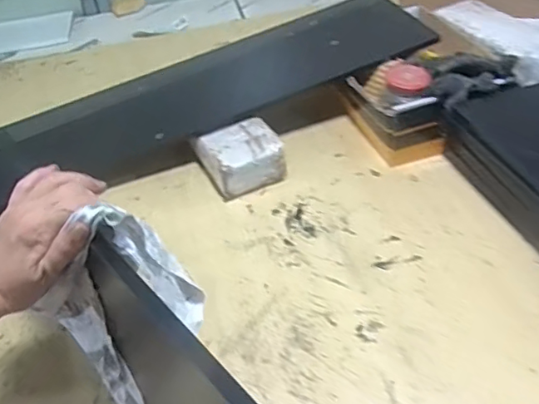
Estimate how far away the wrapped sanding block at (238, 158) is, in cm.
85.4
